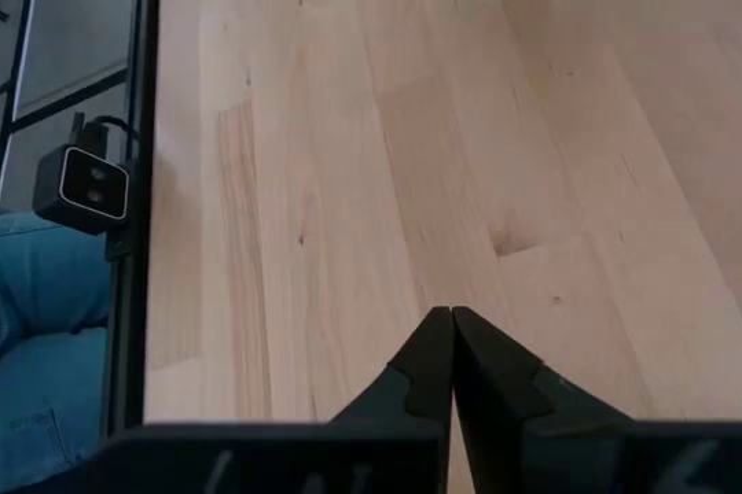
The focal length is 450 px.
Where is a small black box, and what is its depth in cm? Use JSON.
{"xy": [81, 184], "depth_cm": 29.3}
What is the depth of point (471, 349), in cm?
8.4
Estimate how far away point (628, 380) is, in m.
0.196
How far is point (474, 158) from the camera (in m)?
0.255
